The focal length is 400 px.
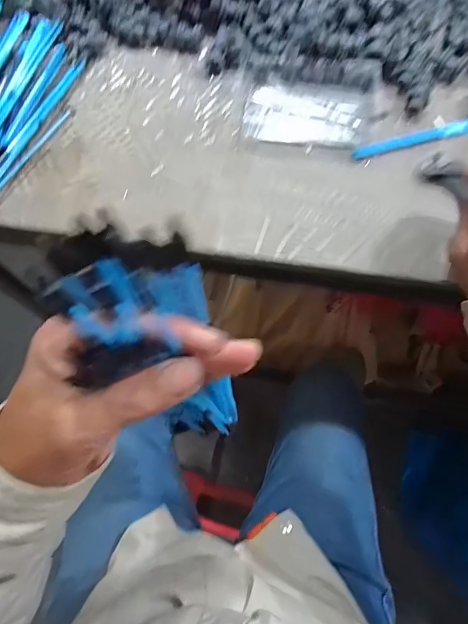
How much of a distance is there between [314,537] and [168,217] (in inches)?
14.74

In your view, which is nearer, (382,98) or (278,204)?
(278,204)

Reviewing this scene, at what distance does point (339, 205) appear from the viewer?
387 mm

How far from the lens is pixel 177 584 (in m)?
0.345

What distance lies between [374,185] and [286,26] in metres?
0.213

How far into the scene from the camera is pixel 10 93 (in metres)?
0.412

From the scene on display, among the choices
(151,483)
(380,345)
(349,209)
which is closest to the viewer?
(349,209)

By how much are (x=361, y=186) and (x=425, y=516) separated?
2.737 ft

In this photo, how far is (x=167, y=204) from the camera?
0.390m

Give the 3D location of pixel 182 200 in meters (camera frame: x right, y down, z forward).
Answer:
(-0.051, -0.110, 0.392)

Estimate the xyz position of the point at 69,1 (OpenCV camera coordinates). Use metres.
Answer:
(-0.193, -0.363, 0.467)

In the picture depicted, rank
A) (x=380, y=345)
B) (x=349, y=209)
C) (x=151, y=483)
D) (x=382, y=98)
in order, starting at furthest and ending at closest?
(x=380, y=345), (x=151, y=483), (x=382, y=98), (x=349, y=209)

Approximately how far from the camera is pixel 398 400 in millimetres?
998

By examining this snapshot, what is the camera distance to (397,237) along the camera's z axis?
37.4 cm

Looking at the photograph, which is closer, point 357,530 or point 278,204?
point 278,204

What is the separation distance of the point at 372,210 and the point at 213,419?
249mm

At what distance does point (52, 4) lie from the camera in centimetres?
46.3

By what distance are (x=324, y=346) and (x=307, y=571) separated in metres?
0.558

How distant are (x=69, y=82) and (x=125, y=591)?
525 millimetres

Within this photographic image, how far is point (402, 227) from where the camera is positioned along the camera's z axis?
14.94 inches

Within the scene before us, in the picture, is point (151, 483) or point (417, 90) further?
point (151, 483)

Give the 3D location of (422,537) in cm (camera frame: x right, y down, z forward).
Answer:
(42.4, 50.7, 89.7)

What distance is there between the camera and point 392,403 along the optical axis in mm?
1011
